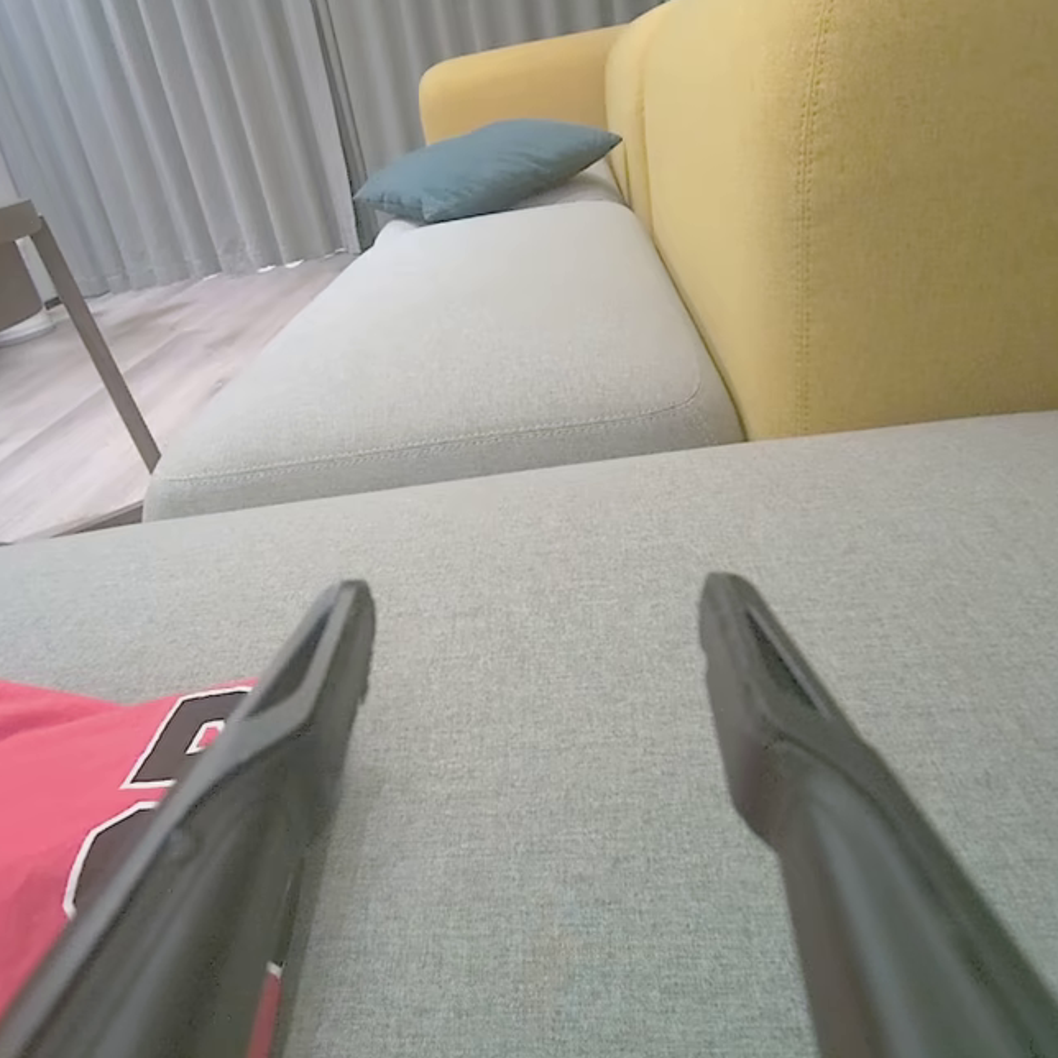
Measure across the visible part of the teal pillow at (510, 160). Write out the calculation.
Actual size: about 53.4 cm
Edges: (374, 209), (601, 129)
Apparent size = sqrt((601 - 374)^2 + (209 - 129)^2) = 241 px
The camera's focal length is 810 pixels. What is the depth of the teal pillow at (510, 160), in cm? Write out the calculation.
Distance = focal length * actual size / apparent size = 810 * 53.4 / 241 = 179.5 cm
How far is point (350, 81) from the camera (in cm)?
345.8
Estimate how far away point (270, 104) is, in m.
3.504
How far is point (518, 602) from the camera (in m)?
0.376
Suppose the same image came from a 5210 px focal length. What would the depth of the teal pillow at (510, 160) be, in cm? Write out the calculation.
Distance = focal length * actual size / apparent size = 5210 * 53.4 / 241 = 1154.4 cm
